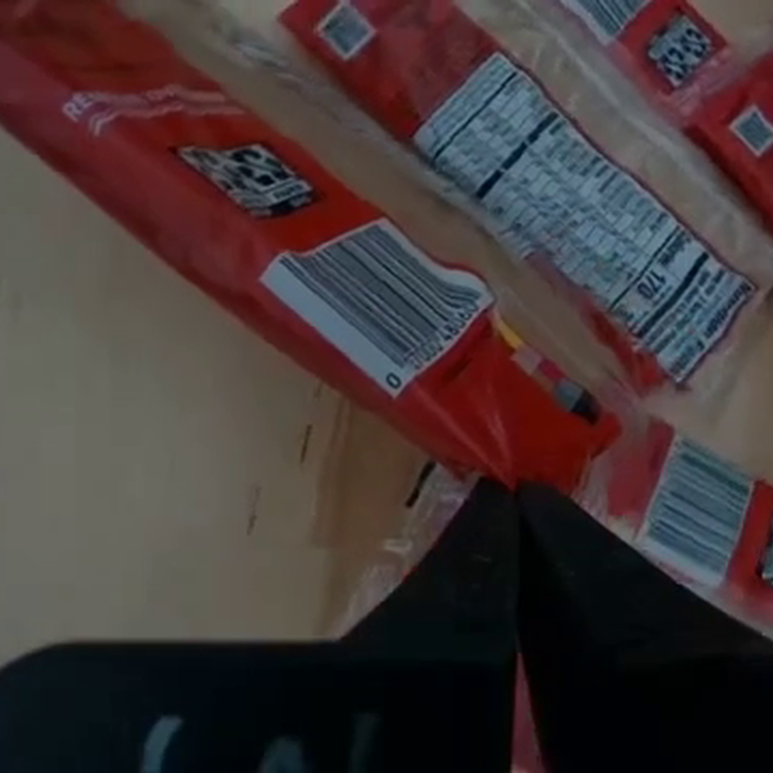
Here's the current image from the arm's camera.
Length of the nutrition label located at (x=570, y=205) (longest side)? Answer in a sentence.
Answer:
The real-world length of the nutrition label located at (x=570, y=205) comes to approximately 10.6 cm.
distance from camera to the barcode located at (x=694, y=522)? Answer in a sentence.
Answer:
The estimated depth of the barcode located at (x=694, y=522) from the camera is 18.8 cm.
